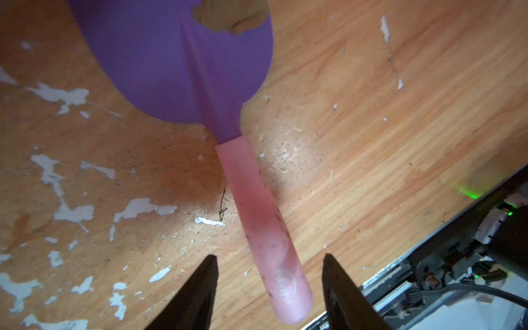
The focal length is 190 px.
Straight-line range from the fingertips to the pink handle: 0.006 m.
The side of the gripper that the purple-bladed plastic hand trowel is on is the left.
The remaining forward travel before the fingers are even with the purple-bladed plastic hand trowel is 0.029 m.
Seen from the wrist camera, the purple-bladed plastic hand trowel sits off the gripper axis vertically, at 0.083 m up.
